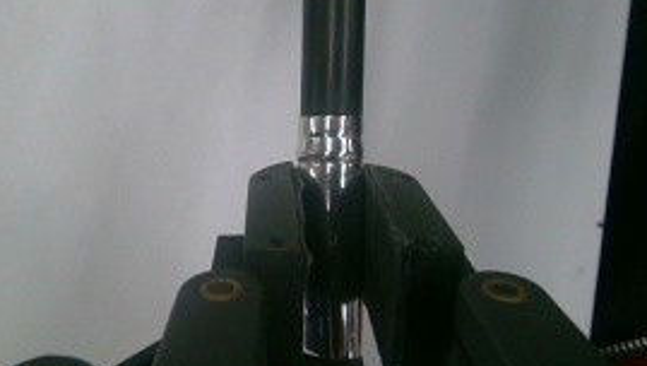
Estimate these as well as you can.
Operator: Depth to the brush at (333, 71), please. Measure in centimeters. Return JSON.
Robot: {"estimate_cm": 8.5}
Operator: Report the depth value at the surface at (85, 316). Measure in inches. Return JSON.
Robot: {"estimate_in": 6.4}
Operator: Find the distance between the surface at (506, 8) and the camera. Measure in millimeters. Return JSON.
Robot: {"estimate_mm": 213}
